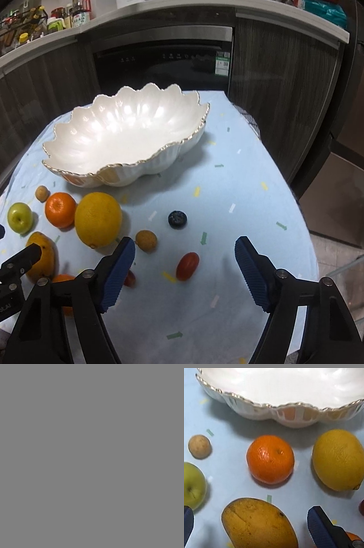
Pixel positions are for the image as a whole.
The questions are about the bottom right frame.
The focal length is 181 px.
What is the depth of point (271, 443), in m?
0.165
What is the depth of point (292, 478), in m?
0.183
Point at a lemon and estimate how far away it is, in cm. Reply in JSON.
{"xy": [339, 459], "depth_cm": 14.0}
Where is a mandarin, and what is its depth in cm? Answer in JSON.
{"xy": [270, 459], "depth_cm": 15.8}
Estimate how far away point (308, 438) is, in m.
0.210
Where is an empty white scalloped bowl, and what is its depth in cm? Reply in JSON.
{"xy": [281, 384], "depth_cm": 26.8}
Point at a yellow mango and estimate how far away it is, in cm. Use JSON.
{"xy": [261, 534], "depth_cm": 12.3}
